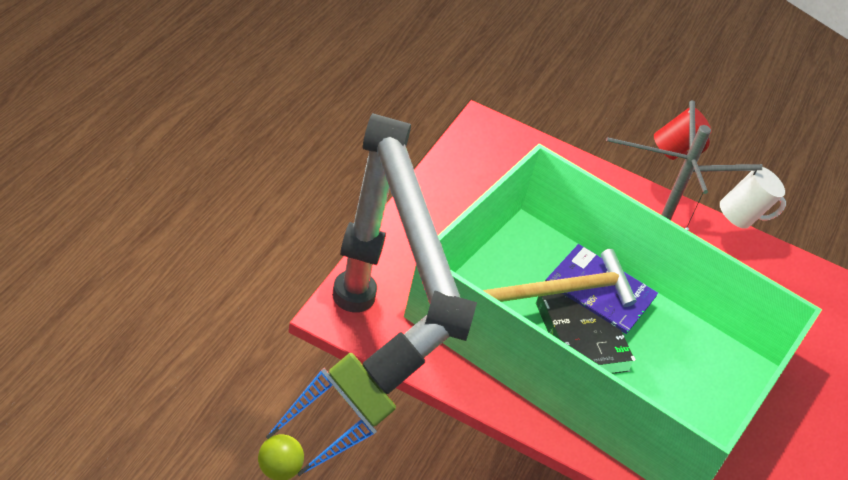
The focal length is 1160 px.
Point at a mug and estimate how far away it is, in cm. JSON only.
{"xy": [753, 199], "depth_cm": 220.6}
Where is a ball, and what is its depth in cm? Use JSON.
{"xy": [280, 457], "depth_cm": 166.4}
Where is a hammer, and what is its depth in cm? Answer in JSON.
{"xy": [573, 284], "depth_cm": 210.0}
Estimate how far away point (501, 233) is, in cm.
228.7
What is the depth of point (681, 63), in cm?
394.0
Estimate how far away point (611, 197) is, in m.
2.185
